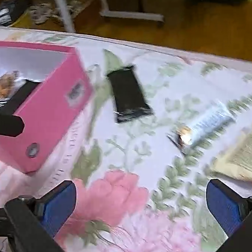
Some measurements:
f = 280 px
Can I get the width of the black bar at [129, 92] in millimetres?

54

